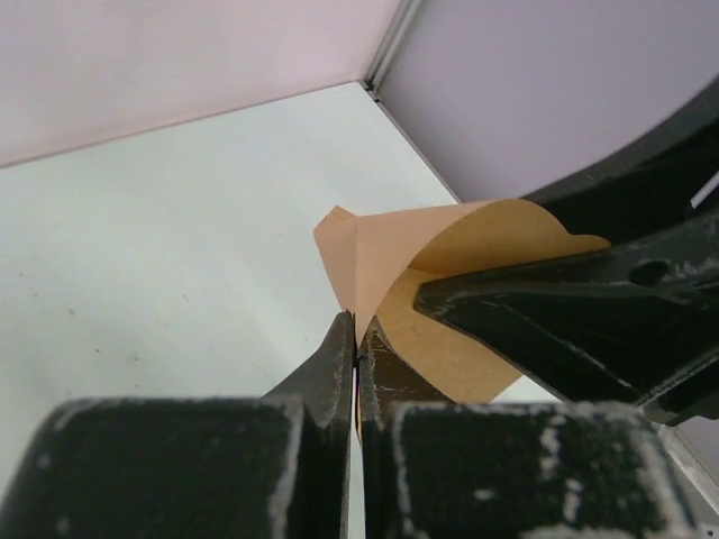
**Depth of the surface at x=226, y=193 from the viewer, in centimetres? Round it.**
About 59 centimetres from the camera.

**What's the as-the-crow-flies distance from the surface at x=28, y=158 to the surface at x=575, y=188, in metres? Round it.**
About 0.60 metres, straight-line.

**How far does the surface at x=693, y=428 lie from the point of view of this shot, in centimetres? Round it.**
Approximately 69 centimetres.

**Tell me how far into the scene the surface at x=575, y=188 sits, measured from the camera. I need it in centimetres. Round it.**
Depth: 16 centimetres.

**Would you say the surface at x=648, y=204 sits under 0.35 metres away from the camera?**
Yep

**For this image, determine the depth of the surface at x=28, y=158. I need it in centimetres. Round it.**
Looks like 51 centimetres.

